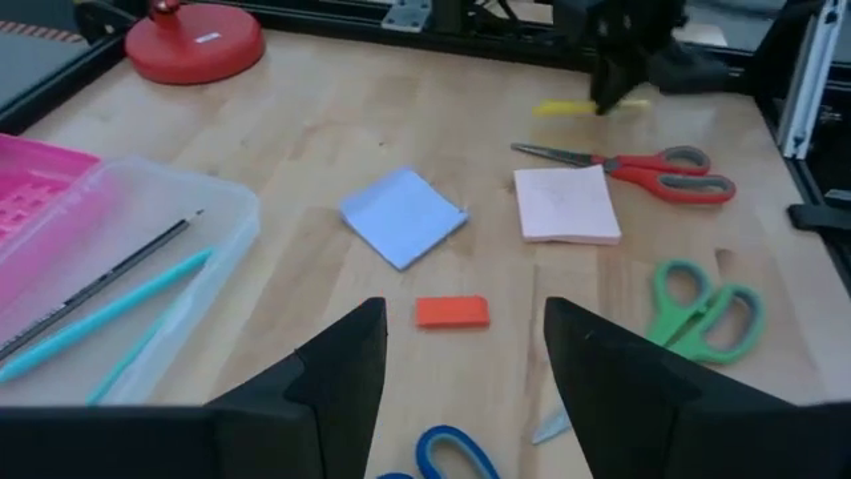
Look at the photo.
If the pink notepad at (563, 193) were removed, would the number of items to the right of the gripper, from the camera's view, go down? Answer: Yes
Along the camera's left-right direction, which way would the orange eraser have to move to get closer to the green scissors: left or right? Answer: Right
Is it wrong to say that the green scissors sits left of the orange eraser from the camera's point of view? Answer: Yes
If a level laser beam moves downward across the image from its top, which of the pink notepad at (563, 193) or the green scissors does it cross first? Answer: The pink notepad
